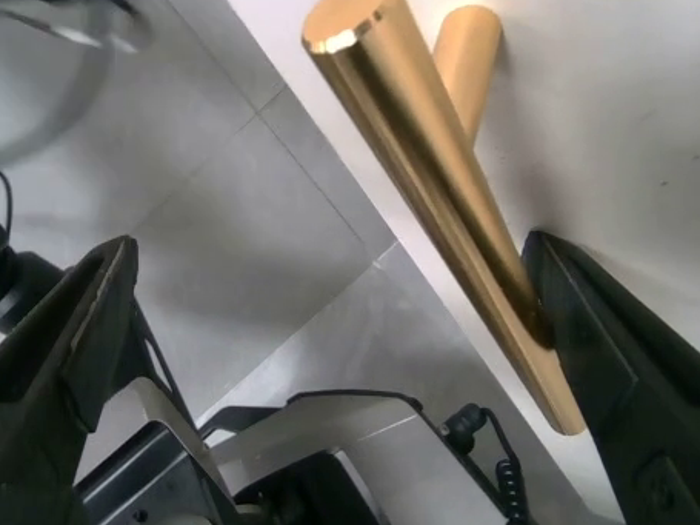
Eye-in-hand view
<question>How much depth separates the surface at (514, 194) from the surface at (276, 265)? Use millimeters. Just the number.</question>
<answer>746</answer>
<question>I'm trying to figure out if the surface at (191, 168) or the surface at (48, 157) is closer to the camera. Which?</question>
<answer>surface at (48, 157)</answer>
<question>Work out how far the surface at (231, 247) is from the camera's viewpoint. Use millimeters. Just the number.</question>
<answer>809</answer>
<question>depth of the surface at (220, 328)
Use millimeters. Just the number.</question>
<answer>914</answer>
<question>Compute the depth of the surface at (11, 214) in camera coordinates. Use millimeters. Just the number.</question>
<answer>624</answer>
